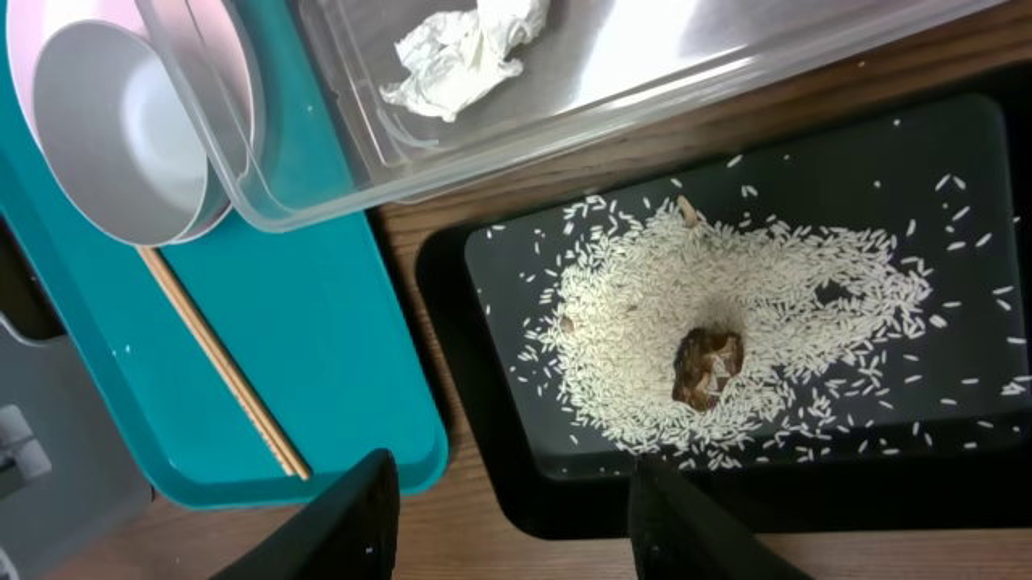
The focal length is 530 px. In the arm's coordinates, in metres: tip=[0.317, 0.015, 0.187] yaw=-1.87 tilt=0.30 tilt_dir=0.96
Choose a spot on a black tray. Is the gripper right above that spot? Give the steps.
Black tray: pixel (955, 488)
Spot straight below the gripper: (620, 237)
Error right in the image ≈ 0.166 m
Error up in the image ≈ -0.105 m
Image right, in the arm's axes = (cos(yaw), sin(yaw)) = (cos(-1.87), sin(-1.87)) = (-0.295, -0.956)
Image up, in the arm's axes = (-sin(yaw), cos(yaw)) = (0.956, -0.295)
Move = error right × image right + error up × image up = 0.166 × (-0.295, -0.956) + (-0.105) × (0.956, -0.295) = (-0.149, -0.128) m
New position = tip + move = (0.317, 0.015) + (-0.149, -0.128) = (0.168, -0.113) m
Length of the move = √((-0.149)² + (-0.128)²) = 0.196 m
Lined up (within 0.02 m)? 0.196 ≥ 0.02, so no
